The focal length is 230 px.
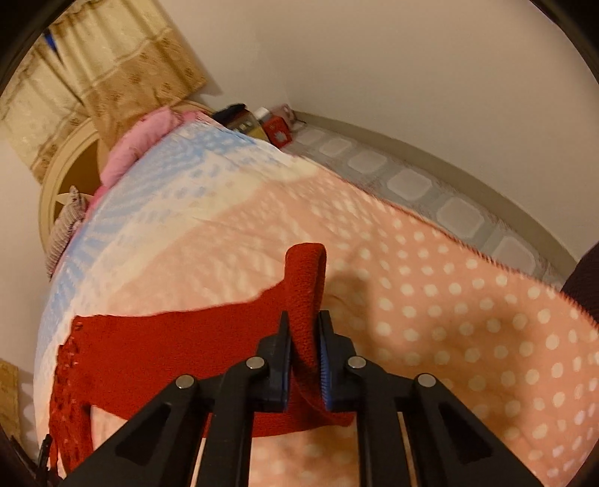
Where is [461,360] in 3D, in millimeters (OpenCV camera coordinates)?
(104, 66, 114)

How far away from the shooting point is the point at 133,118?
3.302 ft

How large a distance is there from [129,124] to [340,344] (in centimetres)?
175.2

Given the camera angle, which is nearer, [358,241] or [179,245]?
[358,241]

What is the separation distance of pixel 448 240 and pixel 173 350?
276 mm

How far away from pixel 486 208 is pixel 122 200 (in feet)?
4.625

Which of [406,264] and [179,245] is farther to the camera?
[179,245]

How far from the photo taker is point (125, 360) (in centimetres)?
19.7

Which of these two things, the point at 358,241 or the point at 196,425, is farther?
the point at 358,241

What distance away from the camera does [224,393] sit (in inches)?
2.44

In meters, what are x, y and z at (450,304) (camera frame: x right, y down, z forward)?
(0.108, 0.033, 0.141)

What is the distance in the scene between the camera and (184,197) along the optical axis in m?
0.374

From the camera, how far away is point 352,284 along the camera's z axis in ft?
0.609

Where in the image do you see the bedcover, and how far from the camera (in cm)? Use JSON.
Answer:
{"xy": [449, 318], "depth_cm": 13.7}

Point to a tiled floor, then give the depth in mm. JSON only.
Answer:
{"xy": [411, 184], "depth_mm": 947}

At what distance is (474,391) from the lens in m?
0.098

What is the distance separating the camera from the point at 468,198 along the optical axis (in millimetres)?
813

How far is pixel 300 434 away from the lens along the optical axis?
12.1 centimetres

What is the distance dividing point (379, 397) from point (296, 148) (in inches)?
63.31
